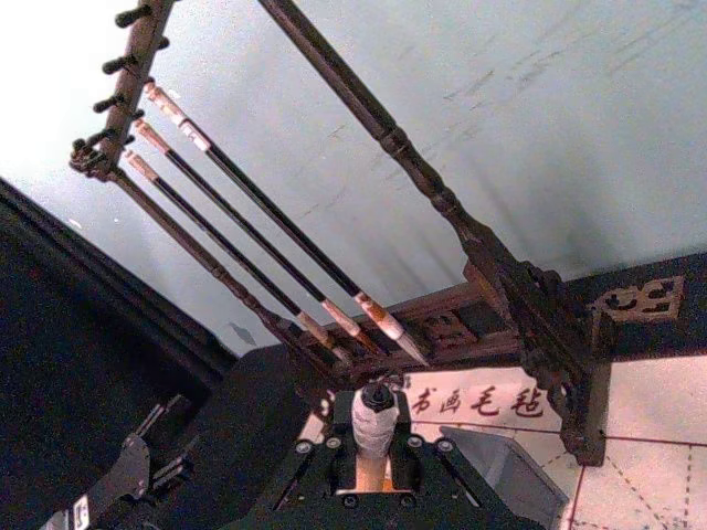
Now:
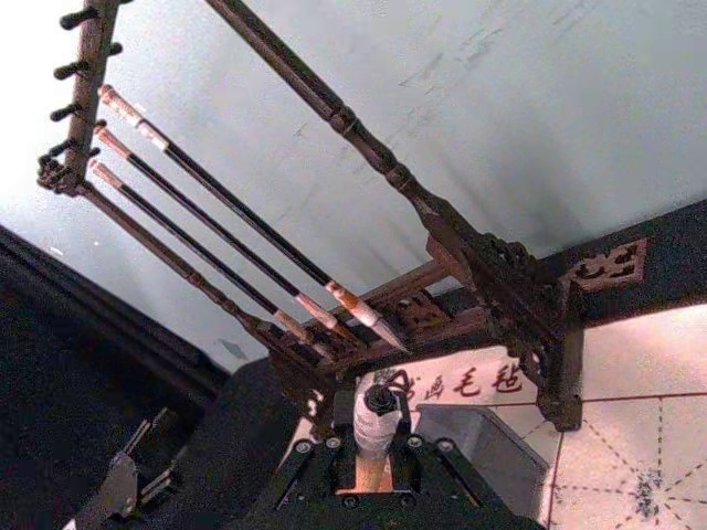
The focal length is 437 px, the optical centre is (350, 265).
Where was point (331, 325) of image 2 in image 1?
[355, 332]
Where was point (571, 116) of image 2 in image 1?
[620, 146]
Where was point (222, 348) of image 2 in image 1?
[232, 331]
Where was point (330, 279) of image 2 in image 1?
[359, 290]
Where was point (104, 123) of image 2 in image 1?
[142, 113]
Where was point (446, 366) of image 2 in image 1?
[464, 380]
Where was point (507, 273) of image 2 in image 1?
[541, 302]
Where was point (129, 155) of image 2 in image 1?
[168, 150]
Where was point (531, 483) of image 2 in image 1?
[549, 513]
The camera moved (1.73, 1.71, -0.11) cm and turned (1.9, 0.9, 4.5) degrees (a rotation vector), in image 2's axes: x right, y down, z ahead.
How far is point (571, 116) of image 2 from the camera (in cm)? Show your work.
Same point in image 1: (620, 146)
Lens distortion: small
Without the rotation = (620, 146) rotated by (-1.9, -0.9, -4.5) degrees = (599, 142)
Parallax in x = 599 − 571 = 28 px
Pixels from centre = 599 − 350 = 249 px
Depth = (focal length × move right − pixels from centre × move ahead) ÷ parallax = (437 × 1.73 − 249 × (-0.11)) ÷ 28 = (756.01 − (-27.39)) ÷ 28 = 783.4 ÷ 28 = 28.0 cm
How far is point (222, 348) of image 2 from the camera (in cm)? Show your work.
Same point in image 1: (232, 331)
Lens distortion: small
Without the rotation = (232, 331) rotated by (-1.9, -0.9, -4.5) degrees = (230, 356)
Parallax in x = 230 − 222 = 8 px, too small to triangulate
Depth by eye ≈ 94.5 cm
